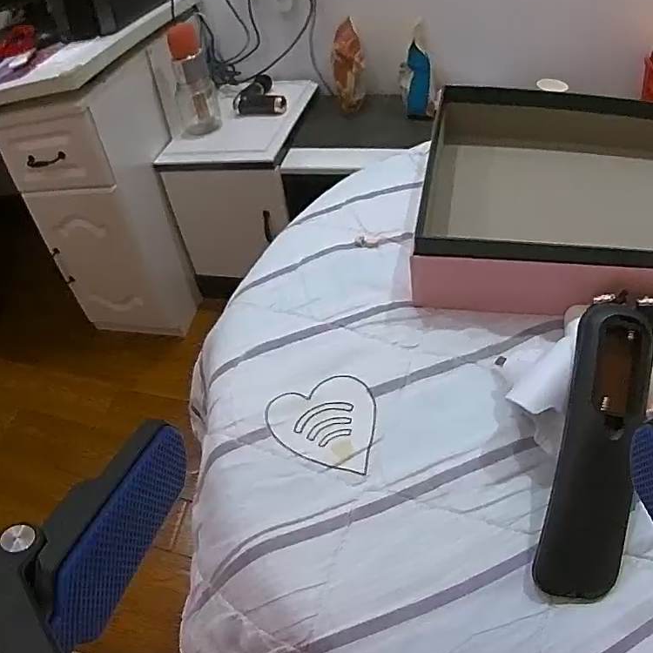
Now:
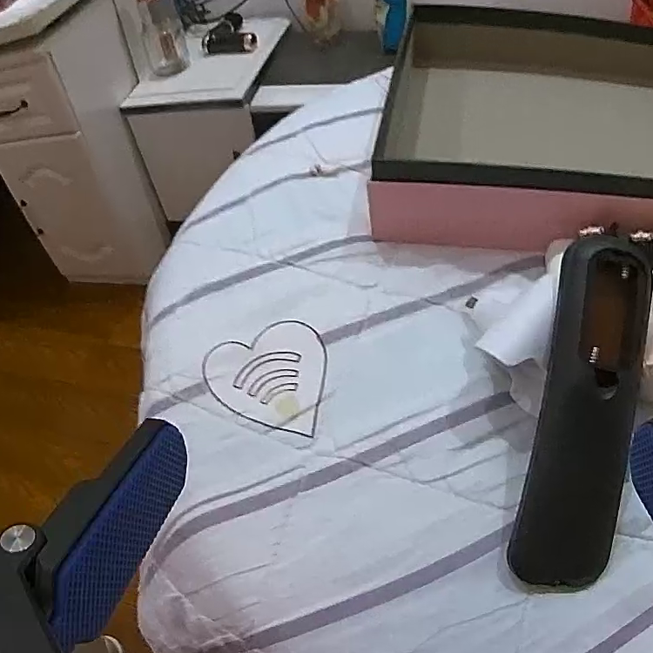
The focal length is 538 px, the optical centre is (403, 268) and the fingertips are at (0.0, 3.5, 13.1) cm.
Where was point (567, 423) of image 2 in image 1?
[581, 460]
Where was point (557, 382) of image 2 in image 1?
[573, 426]
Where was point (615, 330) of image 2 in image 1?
[622, 383]
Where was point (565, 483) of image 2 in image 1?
[579, 512]
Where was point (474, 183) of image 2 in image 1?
[504, 257]
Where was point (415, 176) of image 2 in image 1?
[453, 251]
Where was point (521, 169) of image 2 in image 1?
[545, 245]
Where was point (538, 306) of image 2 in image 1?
[558, 364]
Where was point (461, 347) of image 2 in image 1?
[491, 400]
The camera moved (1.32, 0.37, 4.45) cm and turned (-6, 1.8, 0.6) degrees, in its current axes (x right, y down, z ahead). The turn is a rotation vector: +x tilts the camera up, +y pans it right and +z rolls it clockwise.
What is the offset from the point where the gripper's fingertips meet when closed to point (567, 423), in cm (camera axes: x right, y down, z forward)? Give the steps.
Match in image 1: (581, 460)
Lens distortion: too large to triangulate
Depth ≈ 19.9 cm
Right of the camera ≈ 6.5 cm
Down from the camera ≈ 6.1 cm
From the fingertips = (right, down, depth) - fingertips = (6.5, 6.1, 19.9) - (0.0, 3.5, 13.1) = (6.5, 2.6, 6.8) cm
Would closing now pinch that exact spot? no
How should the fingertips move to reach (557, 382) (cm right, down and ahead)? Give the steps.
Match in image 1: (573, 426)
Lens distortion: too large to triangulate
Depth ≈ 20.7 cm
Right of the camera ≈ 6.2 cm
Down from the camera ≈ 4.6 cm
From the fingertips = (right, down, depth) - fingertips = (6.2, 4.6, 20.7) - (0.0, 3.5, 13.1) = (6.2, 1.1, 7.6) cm
Would closing now pinch that exact spot? no
